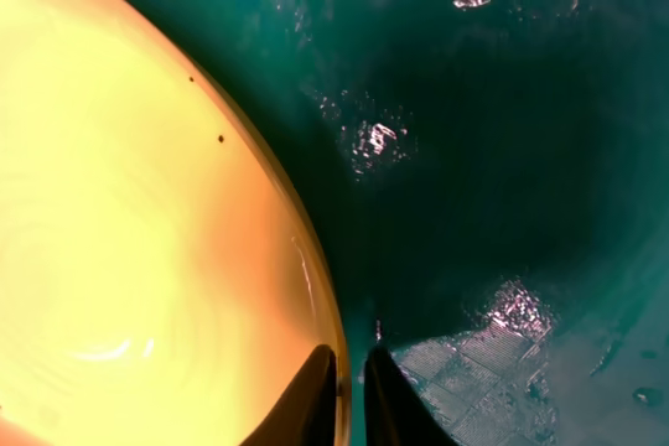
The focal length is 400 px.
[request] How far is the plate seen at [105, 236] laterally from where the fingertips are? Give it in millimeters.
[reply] left by 69
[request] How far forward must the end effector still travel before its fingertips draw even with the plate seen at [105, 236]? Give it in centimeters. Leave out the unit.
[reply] 3.0
